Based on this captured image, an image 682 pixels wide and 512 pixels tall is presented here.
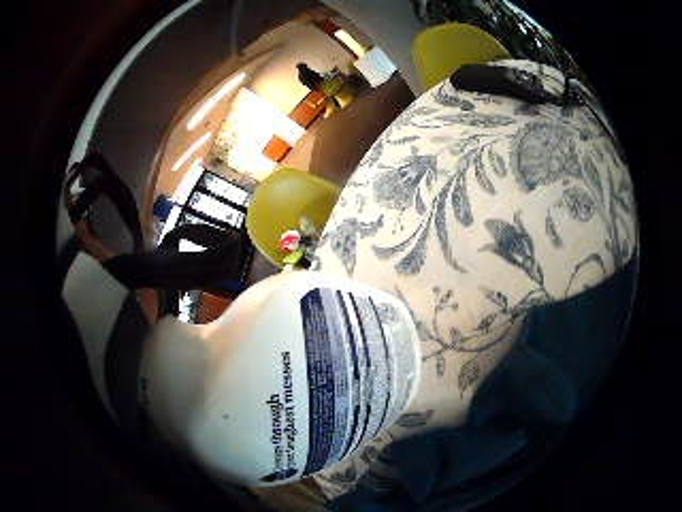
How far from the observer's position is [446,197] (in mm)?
113

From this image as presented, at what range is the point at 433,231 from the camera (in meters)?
0.11

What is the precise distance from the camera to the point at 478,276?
81 mm

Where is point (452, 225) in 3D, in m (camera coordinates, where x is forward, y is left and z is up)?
(0.105, -0.079, 0.016)

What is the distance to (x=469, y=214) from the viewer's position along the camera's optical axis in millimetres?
96

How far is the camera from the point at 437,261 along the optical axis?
105 mm

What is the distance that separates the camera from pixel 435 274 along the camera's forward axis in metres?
0.10

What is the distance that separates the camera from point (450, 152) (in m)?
0.12

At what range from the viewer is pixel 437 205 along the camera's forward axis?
4.62 inches

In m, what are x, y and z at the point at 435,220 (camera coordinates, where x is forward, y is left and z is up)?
(0.115, -0.070, 0.020)

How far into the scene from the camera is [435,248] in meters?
0.11

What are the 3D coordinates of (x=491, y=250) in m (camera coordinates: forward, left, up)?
(0.079, -0.091, -0.003)
